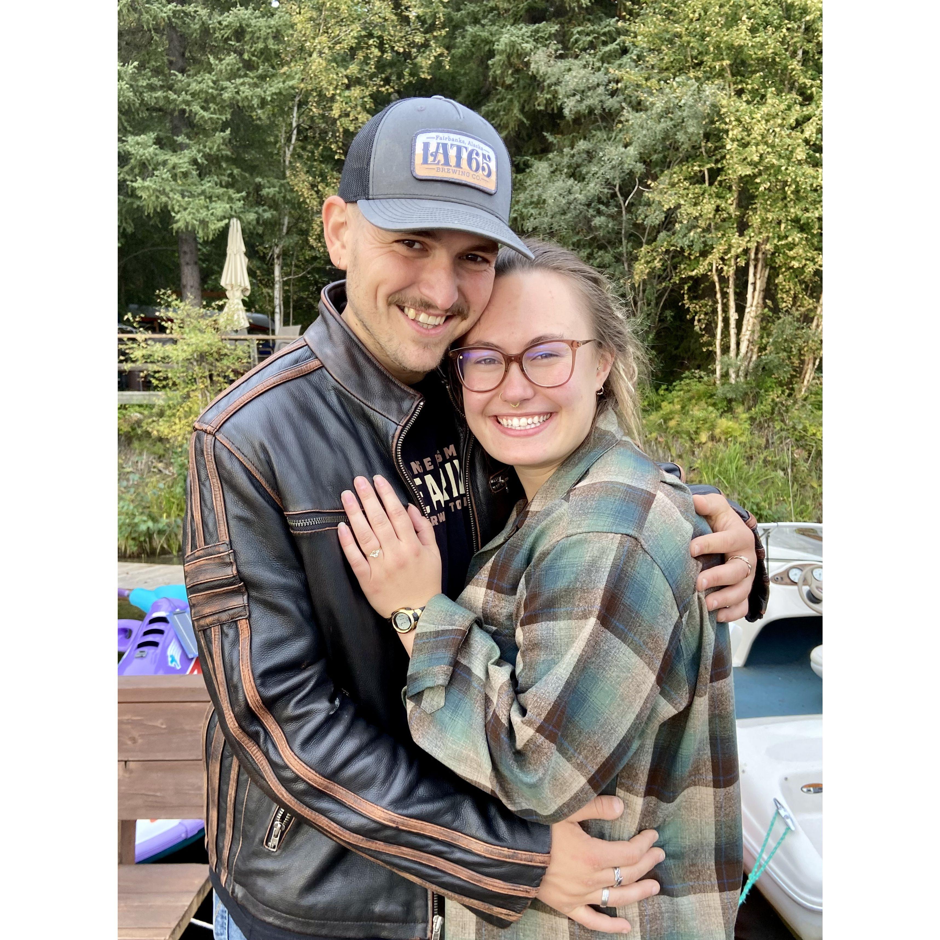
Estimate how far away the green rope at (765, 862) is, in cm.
288.7
